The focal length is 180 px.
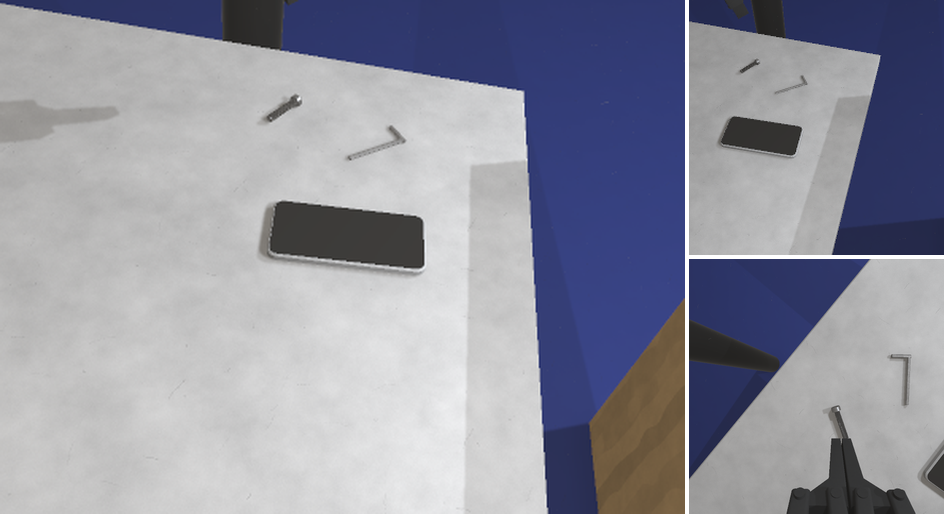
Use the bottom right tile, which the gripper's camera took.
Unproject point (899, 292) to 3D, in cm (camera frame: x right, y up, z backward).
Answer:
(11.2, 12.7, -23.4)

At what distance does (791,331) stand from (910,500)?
89.5 cm

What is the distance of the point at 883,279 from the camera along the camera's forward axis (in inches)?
9.27

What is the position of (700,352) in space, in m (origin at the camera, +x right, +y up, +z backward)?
(-0.255, 0.076, -0.410)

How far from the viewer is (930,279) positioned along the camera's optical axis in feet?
0.76

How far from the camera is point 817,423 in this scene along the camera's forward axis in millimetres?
249

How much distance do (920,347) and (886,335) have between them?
0.05 metres

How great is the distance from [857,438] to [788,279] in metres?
0.98

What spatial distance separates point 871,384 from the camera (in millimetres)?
241

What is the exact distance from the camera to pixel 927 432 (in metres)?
0.24

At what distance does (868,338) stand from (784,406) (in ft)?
0.49

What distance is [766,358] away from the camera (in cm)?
78.5

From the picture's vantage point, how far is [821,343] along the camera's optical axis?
0.804ft

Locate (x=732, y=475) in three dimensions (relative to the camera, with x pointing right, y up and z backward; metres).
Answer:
(-0.120, -0.127, -0.262)

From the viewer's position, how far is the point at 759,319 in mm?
978

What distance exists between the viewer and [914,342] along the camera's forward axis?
234 mm
